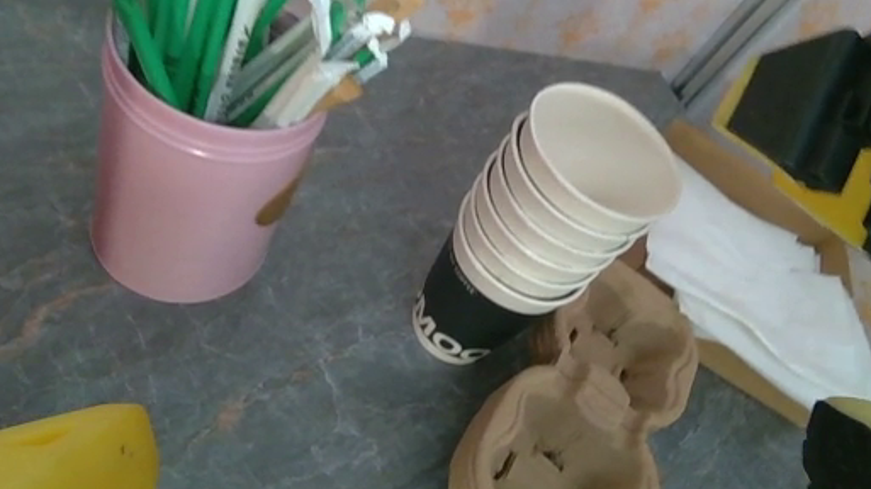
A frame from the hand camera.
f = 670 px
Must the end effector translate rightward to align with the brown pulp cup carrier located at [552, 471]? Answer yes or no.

yes

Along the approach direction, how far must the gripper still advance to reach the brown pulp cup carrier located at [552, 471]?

Only counting the approach direction, the brown pulp cup carrier located at [552, 471] is forward of the fingertip plane by 21.4 cm.

